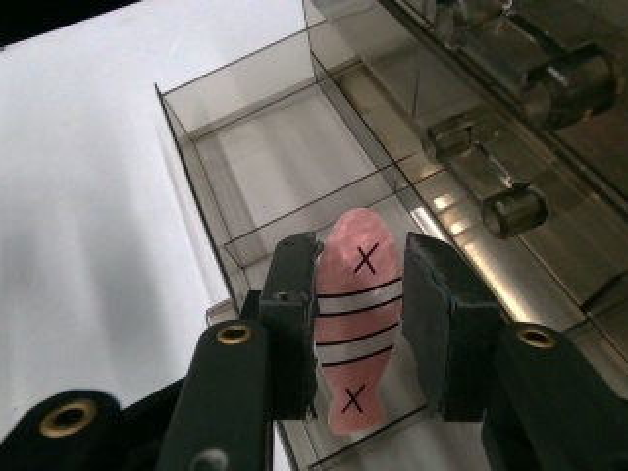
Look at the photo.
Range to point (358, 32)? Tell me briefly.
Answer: Estimated at 14.2 cm.
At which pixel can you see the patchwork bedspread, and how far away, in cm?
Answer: I don't see any patchwork bedspread in this image.
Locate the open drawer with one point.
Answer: (295, 185)
